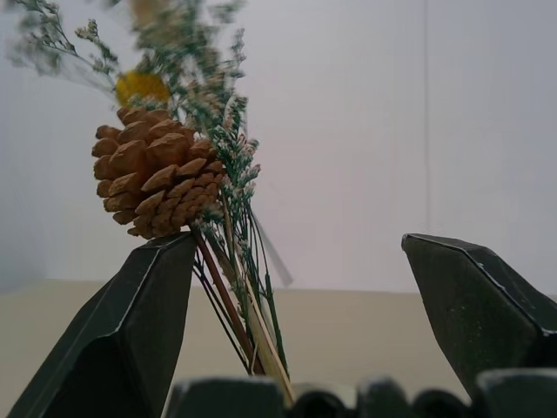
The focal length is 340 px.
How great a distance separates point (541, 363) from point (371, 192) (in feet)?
1.757

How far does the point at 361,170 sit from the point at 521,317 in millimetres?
533

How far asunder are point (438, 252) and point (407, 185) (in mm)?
515

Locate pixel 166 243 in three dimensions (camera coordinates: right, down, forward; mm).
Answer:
(-26, 9, 84)

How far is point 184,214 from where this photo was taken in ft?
0.357

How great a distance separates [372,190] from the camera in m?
0.579

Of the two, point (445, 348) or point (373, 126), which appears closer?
point (445, 348)

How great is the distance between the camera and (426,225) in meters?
0.560

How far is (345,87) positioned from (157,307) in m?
0.549

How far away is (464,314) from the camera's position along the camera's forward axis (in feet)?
0.246

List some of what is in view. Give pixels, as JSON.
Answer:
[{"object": "stems", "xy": [228, 302]}]

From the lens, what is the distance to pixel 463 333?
76mm

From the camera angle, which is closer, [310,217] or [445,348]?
[445,348]

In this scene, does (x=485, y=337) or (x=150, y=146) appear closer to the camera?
(x=485, y=337)

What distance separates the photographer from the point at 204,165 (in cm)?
11.7

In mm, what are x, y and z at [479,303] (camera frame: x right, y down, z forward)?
(42, 20, 70)

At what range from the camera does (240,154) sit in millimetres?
144

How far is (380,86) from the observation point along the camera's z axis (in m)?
0.548
